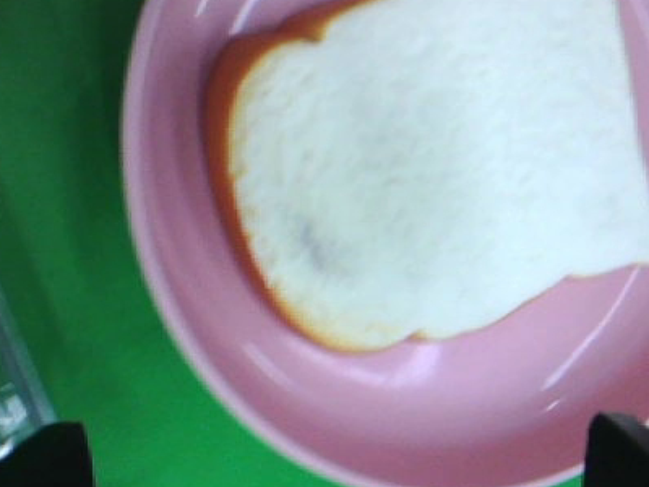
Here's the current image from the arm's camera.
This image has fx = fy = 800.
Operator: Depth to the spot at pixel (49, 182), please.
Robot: From where the picture was taken, the spot at pixel (49, 182) is about 21.0 centimetres away.
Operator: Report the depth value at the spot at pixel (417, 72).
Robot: The spot at pixel (417, 72) is at a depth of 21.4 centimetres.
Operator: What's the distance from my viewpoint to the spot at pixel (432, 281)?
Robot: Looking through the camera, the spot at pixel (432, 281) is about 22.6 centimetres away.
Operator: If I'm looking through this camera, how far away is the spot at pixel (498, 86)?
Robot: Measured from the camera, the spot at pixel (498, 86) is 22.2 centimetres away.
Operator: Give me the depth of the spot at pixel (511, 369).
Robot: The spot at pixel (511, 369) appears at a camera distance of 26.5 centimetres.
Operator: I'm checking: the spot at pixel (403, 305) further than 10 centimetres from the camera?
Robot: Yes
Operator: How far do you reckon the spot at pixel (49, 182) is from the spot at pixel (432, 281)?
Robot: The actual distance between the spot at pixel (49, 182) and the spot at pixel (432, 281) is close to 10.7 centimetres.
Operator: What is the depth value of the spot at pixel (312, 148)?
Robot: From the viewpoint of this photo, the spot at pixel (312, 148) is 20.8 centimetres away.
